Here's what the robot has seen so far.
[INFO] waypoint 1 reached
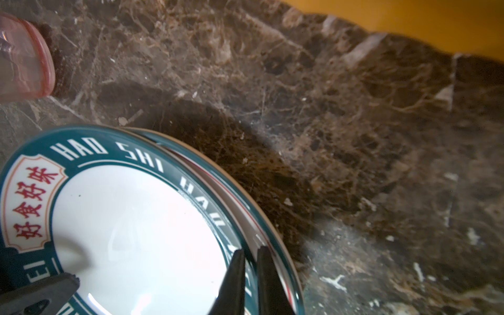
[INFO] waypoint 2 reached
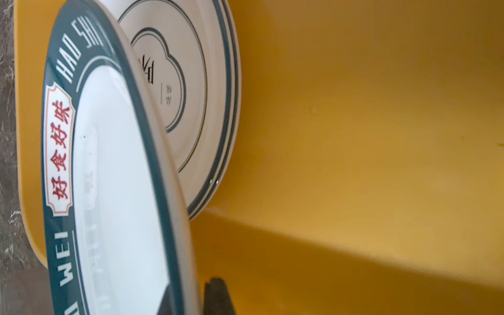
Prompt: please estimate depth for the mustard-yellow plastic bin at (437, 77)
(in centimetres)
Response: 15.1

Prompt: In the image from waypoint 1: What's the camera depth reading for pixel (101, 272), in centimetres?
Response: 14.8

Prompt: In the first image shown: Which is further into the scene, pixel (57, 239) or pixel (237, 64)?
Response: pixel (57, 239)

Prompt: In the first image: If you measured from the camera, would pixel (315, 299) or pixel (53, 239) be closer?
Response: pixel (315, 299)

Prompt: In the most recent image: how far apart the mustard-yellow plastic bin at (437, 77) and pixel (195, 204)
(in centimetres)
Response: 13.5

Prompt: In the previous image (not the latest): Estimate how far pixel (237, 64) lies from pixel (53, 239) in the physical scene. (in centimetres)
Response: 19.0

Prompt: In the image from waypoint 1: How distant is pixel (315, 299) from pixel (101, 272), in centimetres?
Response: 17.1

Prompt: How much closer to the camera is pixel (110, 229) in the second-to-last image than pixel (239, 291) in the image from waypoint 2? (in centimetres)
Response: 8.0

